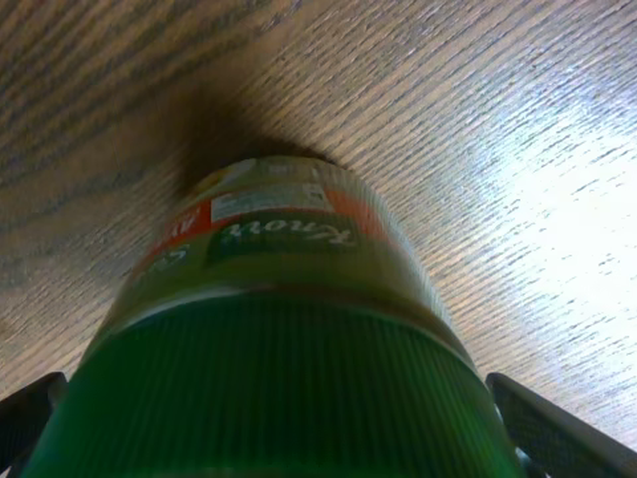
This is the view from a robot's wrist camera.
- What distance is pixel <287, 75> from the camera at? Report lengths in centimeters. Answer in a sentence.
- The image puts pixel <287, 75> at a depth of 9.8 cm.
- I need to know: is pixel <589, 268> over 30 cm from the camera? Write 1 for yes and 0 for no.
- 0
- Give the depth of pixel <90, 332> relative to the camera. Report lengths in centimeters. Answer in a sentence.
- From the viewpoint of this photo, pixel <90, 332> is 12.8 cm away.
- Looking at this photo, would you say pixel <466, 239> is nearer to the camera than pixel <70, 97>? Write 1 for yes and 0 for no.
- 0
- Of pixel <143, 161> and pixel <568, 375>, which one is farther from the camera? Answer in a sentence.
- Of the two, pixel <568, 375> and pixel <143, 161>, the farther is pixel <568, 375>.
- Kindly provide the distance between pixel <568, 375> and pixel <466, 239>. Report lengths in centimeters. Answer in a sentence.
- From pixel <568, 375> to pixel <466, 239> it is 6.6 cm.
